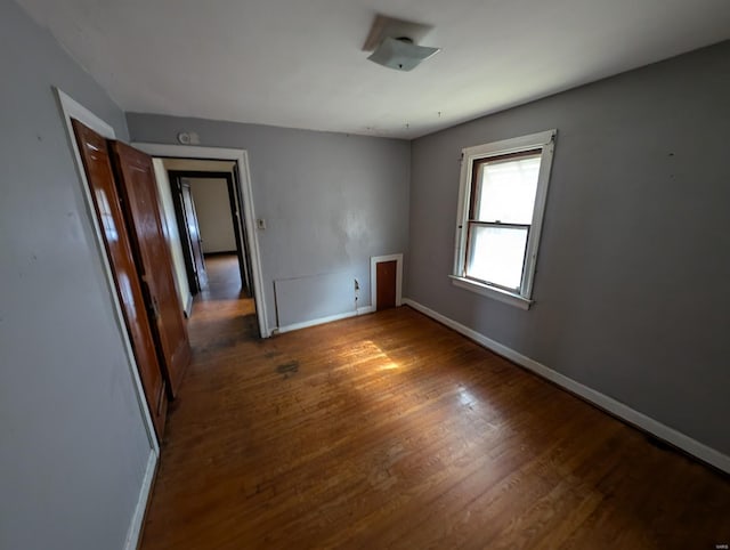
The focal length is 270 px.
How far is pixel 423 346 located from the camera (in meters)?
2.97

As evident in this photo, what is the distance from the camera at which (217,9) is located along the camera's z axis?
1.11m

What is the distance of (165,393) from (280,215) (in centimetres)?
196

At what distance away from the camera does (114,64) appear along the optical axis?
5.02 ft

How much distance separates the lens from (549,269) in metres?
2.26

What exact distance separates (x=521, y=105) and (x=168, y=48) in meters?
2.55

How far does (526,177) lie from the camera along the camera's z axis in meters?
2.39

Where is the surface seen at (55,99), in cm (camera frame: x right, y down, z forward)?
(-138, -78, 119)

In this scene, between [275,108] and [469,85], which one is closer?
[469,85]

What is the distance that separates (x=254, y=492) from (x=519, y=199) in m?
2.98

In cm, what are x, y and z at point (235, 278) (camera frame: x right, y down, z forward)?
(-286, 9, 587)

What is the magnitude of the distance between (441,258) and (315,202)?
171cm

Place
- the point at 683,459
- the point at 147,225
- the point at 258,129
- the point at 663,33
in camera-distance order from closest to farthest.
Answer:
the point at 663,33
the point at 683,459
the point at 147,225
the point at 258,129

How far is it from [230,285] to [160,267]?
3.25 metres

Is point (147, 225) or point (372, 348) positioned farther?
point (372, 348)

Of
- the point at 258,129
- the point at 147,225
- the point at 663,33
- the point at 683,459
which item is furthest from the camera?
the point at 258,129

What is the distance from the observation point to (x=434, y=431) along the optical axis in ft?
6.15

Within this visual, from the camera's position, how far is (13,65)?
956mm

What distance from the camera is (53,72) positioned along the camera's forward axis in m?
1.21

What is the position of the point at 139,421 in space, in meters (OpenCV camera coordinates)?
(-1.32, 0.86, 1.56)

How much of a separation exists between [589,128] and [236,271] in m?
6.76

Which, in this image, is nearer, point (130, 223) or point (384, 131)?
point (130, 223)

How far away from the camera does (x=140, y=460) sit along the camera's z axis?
149cm
